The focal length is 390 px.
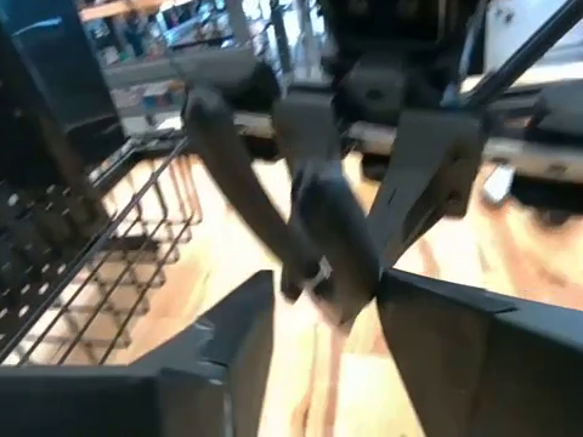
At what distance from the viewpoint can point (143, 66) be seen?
2047 mm

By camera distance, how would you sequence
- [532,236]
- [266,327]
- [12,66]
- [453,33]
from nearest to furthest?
1. [266,327]
2. [453,33]
3. [12,66]
4. [532,236]

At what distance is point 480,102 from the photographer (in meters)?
0.48

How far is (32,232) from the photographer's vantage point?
12.95 inches

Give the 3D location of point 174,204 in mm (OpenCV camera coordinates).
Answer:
(-142, -17, 479)

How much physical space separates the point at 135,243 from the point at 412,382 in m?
0.37

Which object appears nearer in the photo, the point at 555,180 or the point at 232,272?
the point at 555,180

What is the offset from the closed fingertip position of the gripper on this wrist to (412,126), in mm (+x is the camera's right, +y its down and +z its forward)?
(37, -56, 46)

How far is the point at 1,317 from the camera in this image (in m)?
0.30

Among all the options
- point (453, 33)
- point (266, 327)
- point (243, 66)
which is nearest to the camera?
point (266, 327)

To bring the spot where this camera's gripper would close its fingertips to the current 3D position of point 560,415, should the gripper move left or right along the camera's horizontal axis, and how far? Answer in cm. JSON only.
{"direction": "right", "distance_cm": 2.0}

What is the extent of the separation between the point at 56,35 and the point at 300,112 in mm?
200

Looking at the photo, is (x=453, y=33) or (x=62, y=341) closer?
(x=453, y=33)

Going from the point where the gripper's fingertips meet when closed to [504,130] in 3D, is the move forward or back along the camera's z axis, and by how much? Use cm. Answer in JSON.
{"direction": "forward", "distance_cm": 5.4}

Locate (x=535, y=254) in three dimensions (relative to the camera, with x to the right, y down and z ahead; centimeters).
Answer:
(18.7, 2.8, 29.8)

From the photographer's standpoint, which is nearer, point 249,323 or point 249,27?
point 249,323

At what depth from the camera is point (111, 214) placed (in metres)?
0.43

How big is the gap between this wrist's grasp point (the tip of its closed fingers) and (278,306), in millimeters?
206

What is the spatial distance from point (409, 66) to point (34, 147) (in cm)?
24.9

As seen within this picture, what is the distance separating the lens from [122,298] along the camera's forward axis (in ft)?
1.17

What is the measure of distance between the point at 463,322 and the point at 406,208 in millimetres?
79

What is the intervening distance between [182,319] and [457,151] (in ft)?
0.82

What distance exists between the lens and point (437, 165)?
0.15 meters

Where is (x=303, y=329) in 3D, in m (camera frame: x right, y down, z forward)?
(0.008, 0.081, 0.286)

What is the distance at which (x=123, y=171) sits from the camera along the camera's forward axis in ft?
1.88

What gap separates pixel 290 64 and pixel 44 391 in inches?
103.24

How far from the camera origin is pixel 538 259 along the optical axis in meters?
0.29
